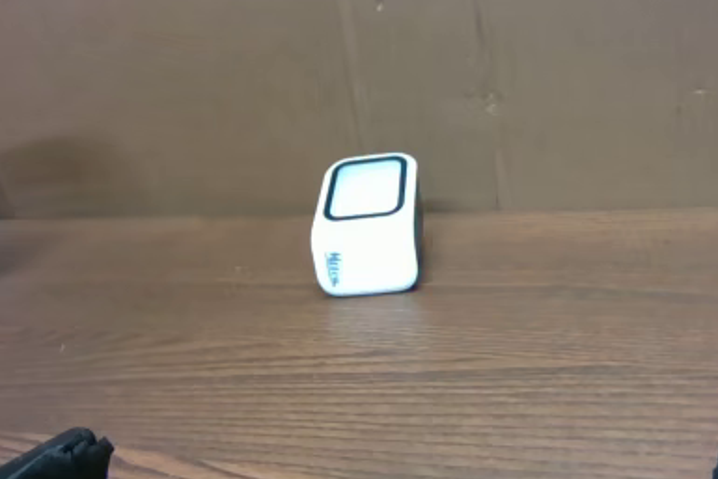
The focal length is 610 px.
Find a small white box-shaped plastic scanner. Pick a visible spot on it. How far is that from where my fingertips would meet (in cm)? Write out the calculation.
Where the fingertips would meet: at (426, 463), depth: about 9.5 cm
Small white box-shaped plastic scanner: at (368, 205), depth: about 52.9 cm
Forward = object depth - fingertip depth = 52.9 - 9.5 = 43.4 cm
Right of the fingertips: about -5.1 cm
Down from the fingertips: about -6.6 cm
Straight-line distance = sqrt(forward^2 + right^2 + down^2) = sqrt(43.4^2 + (-5.1)^2 + (-6.6)^2) = 44.2 cm
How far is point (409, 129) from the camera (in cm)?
64.8
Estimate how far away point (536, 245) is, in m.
0.57
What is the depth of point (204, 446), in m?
0.38
